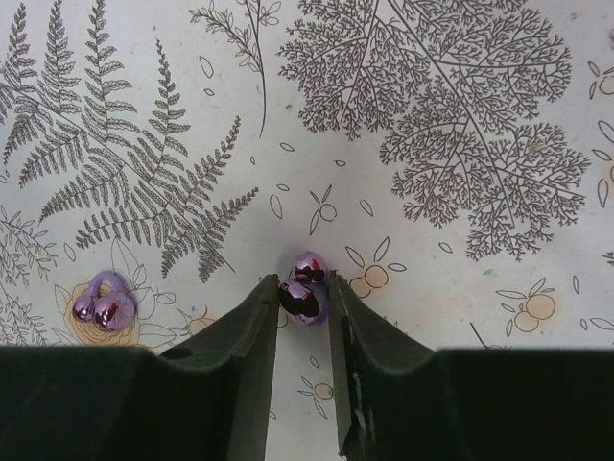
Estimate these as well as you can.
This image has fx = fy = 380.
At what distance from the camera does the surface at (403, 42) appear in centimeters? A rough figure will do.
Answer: 13 cm
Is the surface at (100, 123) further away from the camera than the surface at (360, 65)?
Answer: yes
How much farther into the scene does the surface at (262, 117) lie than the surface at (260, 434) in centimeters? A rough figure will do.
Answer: 5 cm
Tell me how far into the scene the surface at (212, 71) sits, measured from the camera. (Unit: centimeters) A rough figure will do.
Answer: 14 cm
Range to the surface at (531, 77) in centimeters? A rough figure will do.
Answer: 12 cm
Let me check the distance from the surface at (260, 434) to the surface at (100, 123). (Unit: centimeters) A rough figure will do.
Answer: 14 cm
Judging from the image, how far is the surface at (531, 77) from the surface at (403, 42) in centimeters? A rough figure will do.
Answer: 4 cm
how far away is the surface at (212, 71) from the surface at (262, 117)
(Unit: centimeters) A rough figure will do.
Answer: 3 cm
